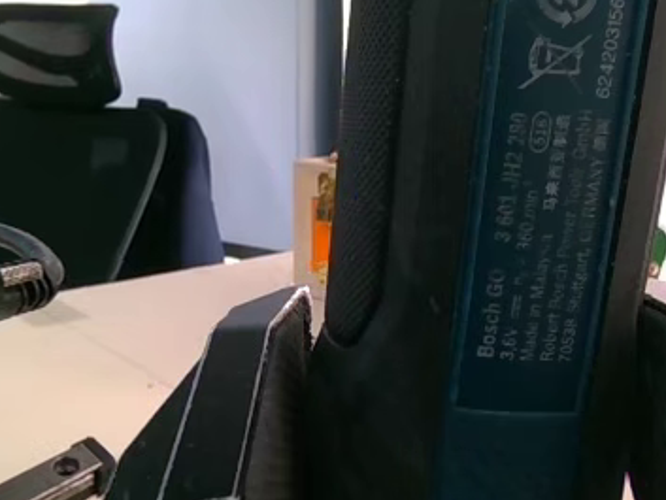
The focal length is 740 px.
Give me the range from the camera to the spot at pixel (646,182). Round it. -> 3 inches
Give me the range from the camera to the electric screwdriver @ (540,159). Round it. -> 3 inches
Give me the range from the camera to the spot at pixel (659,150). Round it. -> 3 inches
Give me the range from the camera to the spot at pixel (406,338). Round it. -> 3 inches
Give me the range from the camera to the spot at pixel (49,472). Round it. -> 7 inches
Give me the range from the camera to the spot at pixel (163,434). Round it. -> 3 inches
